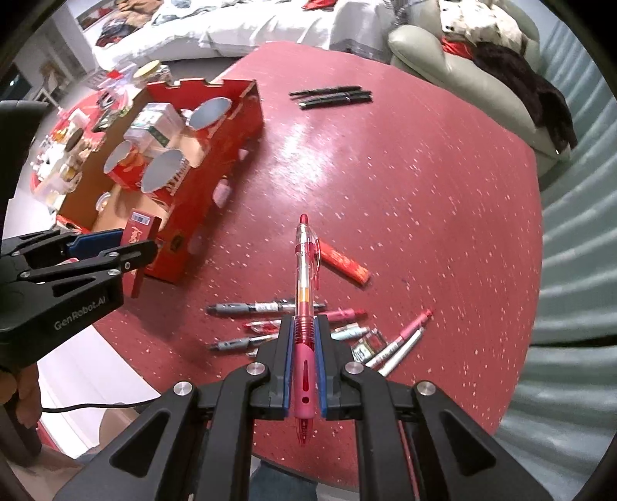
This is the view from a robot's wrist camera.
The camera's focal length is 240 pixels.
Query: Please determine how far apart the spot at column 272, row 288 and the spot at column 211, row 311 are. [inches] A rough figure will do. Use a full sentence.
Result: The 3D distance between the spot at column 272, row 288 and the spot at column 211, row 311 comes to 3 in.
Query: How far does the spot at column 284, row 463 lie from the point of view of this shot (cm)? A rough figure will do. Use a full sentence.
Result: The spot at column 284, row 463 has a depth from the camera of 23 cm.
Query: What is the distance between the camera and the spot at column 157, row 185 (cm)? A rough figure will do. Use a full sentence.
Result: The spot at column 157, row 185 is at a depth of 23 cm.
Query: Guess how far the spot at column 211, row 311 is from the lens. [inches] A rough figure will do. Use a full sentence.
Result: The estimated depth of the spot at column 211, row 311 from the camera is 11 in.
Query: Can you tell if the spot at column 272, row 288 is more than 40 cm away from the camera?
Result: no
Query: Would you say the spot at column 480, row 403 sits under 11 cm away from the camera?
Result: no
